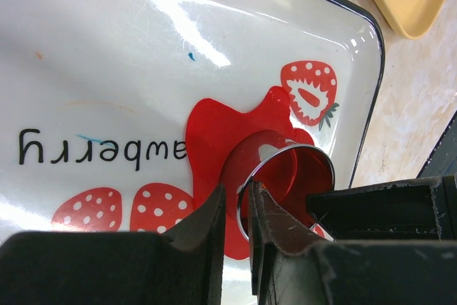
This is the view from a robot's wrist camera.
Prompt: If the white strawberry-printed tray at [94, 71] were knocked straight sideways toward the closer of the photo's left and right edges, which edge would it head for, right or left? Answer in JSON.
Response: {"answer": "left"}

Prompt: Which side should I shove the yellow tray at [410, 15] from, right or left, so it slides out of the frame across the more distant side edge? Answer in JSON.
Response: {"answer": "right"}

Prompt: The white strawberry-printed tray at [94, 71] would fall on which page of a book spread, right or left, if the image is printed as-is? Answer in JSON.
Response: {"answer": "left"}

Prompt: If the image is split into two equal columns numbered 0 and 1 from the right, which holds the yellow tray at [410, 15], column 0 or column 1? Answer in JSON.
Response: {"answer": "column 0"}

